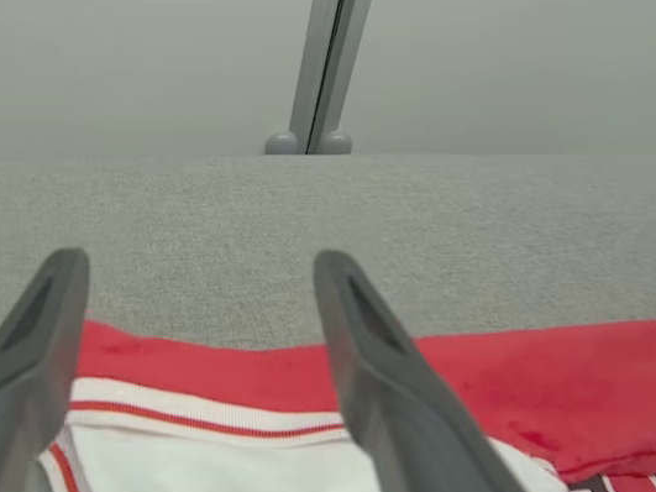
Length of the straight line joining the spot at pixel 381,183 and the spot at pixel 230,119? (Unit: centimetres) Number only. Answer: 33.3
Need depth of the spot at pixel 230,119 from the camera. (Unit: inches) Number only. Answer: 27.1
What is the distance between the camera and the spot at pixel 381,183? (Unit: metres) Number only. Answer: 0.410
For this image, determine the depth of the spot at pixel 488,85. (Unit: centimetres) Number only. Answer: 77.5
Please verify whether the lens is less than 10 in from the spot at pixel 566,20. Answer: no
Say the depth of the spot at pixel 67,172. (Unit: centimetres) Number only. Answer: 35.5
